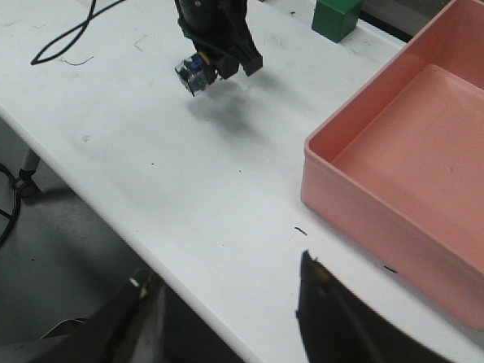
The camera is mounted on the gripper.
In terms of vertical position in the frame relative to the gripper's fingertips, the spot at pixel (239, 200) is further up.
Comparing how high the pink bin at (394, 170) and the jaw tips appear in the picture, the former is higher.
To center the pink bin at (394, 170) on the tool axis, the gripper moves 20 cm to the right and 8 cm down.
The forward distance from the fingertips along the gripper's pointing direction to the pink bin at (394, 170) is 35 cm.
